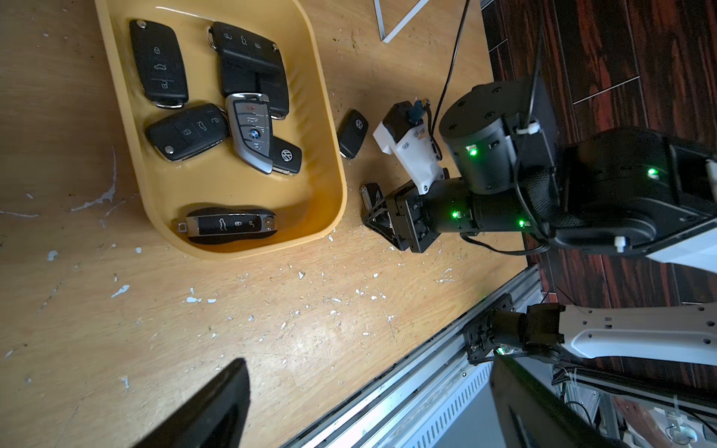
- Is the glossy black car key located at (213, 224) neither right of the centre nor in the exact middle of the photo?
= yes
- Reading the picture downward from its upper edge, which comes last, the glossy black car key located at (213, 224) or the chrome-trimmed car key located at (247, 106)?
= the glossy black car key
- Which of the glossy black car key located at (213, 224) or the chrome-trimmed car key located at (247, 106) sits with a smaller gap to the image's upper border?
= the chrome-trimmed car key
